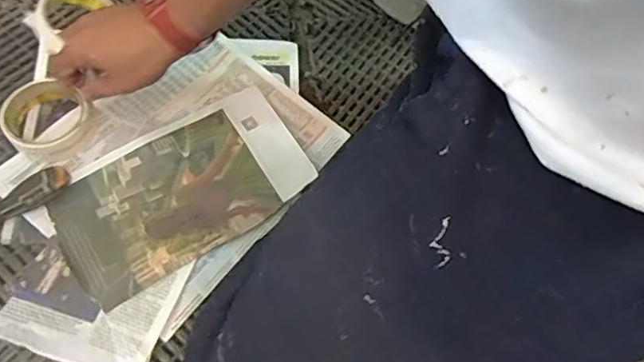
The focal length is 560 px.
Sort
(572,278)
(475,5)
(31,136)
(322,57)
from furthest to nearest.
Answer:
1. (322,57)
2. (31,136)
3. (572,278)
4. (475,5)

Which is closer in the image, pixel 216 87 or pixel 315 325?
pixel 315 325

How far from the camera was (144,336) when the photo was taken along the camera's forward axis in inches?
23.76

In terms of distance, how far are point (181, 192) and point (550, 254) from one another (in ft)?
1.482

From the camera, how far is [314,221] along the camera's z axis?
34.6 cm

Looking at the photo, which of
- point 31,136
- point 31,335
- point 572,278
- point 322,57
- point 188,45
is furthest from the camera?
point 322,57

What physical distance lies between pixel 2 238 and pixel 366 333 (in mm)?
491

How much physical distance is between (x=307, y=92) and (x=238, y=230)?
0.216 m

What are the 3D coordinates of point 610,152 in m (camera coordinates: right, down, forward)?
(0.172, -0.017, 0.323)

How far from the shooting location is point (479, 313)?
12.36 inches

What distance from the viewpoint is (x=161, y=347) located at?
613mm

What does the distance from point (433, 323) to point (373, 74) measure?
509mm

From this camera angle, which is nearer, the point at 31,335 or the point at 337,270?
the point at 337,270

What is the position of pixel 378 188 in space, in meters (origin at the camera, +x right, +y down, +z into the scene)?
(0.034, 0.004, 0.335)

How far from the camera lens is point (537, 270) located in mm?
320

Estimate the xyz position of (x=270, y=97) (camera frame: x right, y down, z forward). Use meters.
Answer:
(-0.066, -0.109, 0.732)

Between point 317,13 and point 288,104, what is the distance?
15.9cm

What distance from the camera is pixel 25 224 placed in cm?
63.3

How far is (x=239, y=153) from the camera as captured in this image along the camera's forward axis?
2.243 feet

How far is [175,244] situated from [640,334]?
1.528 feet

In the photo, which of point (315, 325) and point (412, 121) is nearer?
point (315, 325)

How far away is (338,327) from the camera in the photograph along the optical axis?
0.302 m

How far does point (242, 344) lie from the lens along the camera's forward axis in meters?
0.335
